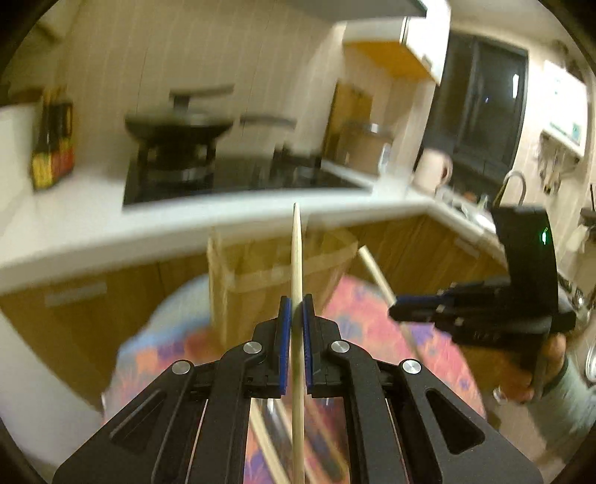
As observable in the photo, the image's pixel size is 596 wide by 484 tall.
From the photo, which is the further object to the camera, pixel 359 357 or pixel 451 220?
pixel 451 220

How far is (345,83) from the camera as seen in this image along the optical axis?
997mm

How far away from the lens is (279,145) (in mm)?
1006

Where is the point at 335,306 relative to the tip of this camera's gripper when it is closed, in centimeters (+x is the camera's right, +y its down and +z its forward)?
(6.9, 7.3, 27.2)

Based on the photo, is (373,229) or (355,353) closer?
(355,353)

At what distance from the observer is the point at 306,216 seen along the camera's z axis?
0.48 m

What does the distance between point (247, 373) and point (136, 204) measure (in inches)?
15.72

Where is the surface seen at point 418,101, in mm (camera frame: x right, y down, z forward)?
(804, -969, 1134)

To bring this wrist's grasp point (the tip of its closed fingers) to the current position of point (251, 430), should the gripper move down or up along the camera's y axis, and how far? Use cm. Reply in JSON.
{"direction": "down", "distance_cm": 17.1}

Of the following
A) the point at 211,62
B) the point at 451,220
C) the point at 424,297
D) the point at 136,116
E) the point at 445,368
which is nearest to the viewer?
the point at 424,297

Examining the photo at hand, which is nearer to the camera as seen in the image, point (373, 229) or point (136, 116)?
point (136, 116)

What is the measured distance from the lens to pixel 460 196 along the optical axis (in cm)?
129.2

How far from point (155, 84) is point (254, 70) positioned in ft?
1.33

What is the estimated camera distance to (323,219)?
1.704 ft

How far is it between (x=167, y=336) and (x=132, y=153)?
28.39 inches

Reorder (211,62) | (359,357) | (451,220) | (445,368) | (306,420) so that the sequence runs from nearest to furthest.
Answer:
(359,357) → (306,420) → (445,368) → (211,62) → (451,220)

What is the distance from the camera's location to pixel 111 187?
1.252ft

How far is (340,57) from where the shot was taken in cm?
87.9

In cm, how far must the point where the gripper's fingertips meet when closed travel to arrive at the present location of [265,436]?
19.0

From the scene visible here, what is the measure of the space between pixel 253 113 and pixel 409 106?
102.1 centimetres

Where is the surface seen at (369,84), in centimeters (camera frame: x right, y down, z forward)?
(43.6, -98.8, 107.9)

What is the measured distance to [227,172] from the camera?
582 mm

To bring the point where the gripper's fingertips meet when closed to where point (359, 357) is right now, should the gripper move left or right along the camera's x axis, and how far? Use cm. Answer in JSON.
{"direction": "right", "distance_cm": 2.2}

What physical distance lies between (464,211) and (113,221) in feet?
4.86

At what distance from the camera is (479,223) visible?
92.6cm

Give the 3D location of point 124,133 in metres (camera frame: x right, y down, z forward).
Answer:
(-0.613, -0.402, 0.562)

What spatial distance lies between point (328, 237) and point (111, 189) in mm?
473
